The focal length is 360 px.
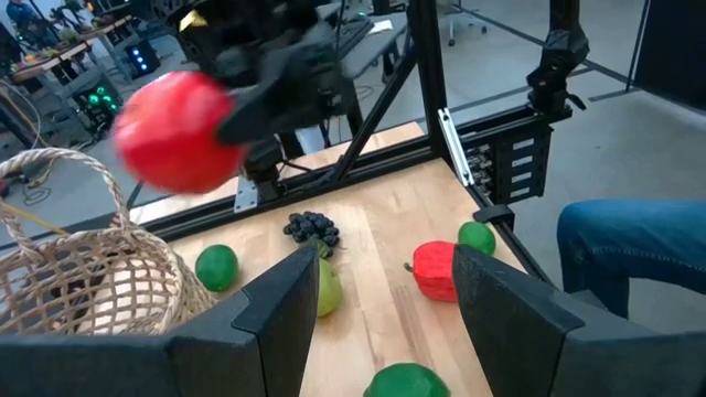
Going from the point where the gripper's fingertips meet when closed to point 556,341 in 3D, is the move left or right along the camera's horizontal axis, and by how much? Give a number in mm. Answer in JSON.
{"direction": "right", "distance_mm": 24}

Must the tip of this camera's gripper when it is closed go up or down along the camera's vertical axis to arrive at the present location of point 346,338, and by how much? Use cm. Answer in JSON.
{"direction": "down", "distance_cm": 16.2}

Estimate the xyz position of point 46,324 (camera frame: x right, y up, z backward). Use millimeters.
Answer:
(-376, -150, -430)

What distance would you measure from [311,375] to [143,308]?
0.246 meters

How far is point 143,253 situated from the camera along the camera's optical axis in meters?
0.423

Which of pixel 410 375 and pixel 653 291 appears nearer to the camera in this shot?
pixel 410 375

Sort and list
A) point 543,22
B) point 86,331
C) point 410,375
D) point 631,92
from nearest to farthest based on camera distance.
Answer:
point 410,375 < point 86,331 < point 631,92 < point 543,22

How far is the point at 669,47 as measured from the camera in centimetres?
183.5

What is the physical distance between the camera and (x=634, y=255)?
654mm

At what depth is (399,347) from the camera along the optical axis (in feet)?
1.460

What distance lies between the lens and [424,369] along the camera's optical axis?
37.1cm

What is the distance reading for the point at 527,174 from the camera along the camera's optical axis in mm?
783

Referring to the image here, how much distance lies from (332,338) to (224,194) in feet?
1.573

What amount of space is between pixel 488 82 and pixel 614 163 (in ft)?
4.592

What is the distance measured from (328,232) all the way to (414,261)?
178 millimetres

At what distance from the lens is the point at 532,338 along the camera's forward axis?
0.067 meters

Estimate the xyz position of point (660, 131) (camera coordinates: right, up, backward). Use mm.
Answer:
(1600, 369, -1854)

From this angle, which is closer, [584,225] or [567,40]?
[567,40]

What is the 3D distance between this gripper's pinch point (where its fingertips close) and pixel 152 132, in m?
0.174

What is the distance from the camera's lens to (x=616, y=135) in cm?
191.6

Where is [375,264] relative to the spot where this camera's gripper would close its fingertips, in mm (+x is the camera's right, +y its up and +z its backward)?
(21, -78, -450)

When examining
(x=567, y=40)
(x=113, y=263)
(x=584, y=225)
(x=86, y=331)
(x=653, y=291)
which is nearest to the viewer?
(x=113, y=263)

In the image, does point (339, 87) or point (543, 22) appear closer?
point (339, 87)

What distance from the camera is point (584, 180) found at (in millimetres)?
1725

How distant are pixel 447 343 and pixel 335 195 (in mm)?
375

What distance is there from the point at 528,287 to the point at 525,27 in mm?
4292

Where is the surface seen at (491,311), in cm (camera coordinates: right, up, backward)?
(3.1, -2.5, -8.2)
